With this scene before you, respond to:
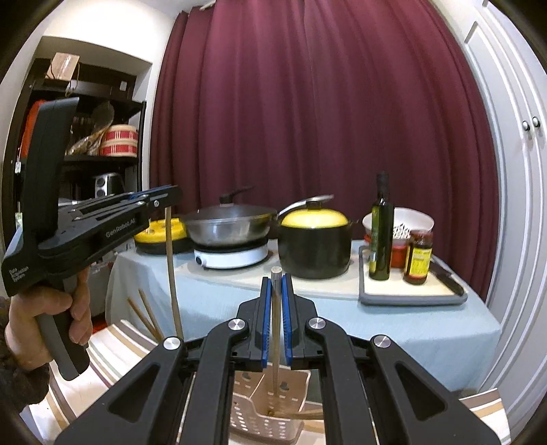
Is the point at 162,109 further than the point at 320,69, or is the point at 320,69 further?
the point at 162,109

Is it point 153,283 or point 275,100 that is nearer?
point 153,283

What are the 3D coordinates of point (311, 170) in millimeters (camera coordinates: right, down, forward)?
(153, -265, 892)

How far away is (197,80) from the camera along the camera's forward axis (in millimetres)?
951

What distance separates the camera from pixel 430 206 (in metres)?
0.682

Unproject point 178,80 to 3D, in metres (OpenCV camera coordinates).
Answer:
(-0.602, -0.921, 0.936)

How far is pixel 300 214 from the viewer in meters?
0.564

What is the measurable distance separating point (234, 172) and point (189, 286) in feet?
2.123

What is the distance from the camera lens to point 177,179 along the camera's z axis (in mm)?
1078

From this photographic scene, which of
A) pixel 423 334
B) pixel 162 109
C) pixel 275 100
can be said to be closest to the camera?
pixel 423 334

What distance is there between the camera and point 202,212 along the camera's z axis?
630 millimetres

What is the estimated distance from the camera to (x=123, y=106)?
77.6 centimetres

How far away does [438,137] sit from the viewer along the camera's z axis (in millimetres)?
600

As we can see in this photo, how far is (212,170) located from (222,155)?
9.1cm

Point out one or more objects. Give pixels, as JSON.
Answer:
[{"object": "perforated utensil basket", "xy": [259, 416]}]

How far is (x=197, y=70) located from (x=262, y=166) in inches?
31.20

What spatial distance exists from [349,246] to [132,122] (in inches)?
53.50

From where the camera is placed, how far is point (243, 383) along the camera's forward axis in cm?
25.4
